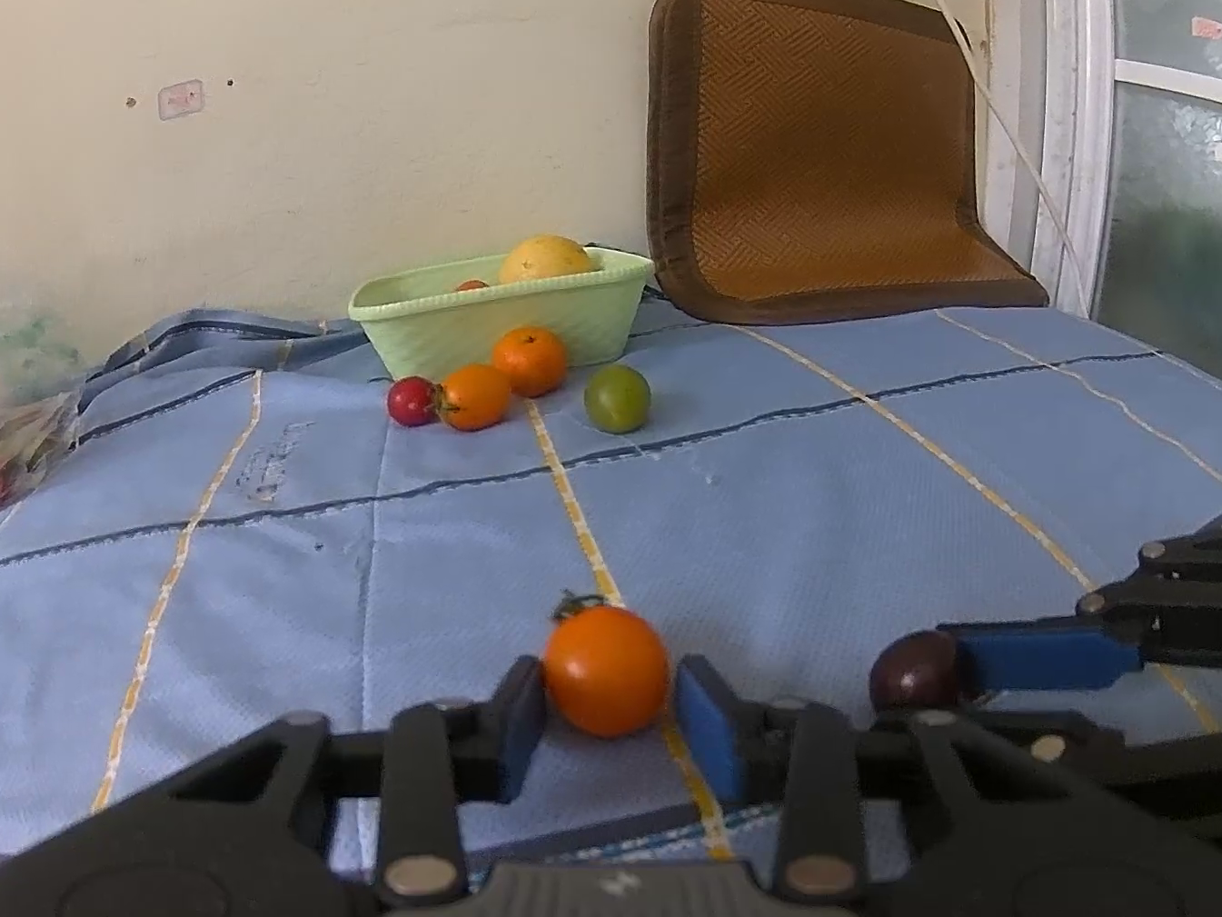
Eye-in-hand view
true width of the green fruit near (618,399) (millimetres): 29
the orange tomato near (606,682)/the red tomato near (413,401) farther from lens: red tomato
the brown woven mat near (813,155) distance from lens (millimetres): 486
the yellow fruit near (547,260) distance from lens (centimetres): 40.9
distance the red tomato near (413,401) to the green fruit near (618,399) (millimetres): 96
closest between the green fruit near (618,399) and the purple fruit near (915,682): purple fruit
